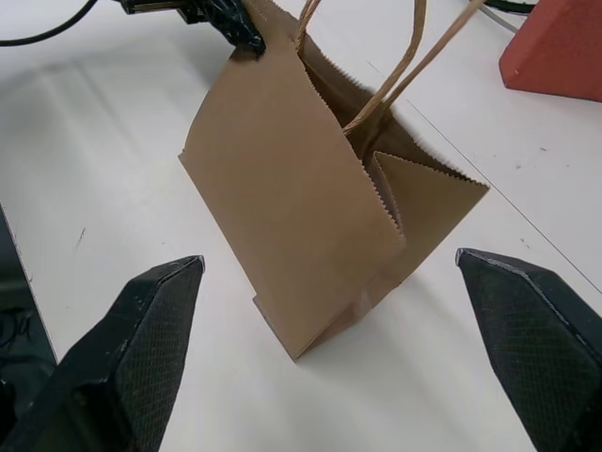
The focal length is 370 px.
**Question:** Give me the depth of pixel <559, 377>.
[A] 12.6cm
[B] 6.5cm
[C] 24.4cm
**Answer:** [B] 6.5cm

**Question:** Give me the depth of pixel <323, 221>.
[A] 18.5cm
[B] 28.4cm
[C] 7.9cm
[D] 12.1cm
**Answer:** [A] 18.5cm

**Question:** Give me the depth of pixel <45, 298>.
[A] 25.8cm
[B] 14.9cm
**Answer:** [A] 25.8cm

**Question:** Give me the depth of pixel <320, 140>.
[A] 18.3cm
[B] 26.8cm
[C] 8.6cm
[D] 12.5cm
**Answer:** [A] 18.3cm

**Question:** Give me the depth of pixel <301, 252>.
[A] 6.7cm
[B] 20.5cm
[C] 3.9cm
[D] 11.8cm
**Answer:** [B] 20.5cm

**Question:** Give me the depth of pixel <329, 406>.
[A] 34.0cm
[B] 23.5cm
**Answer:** [B] 23.5cm

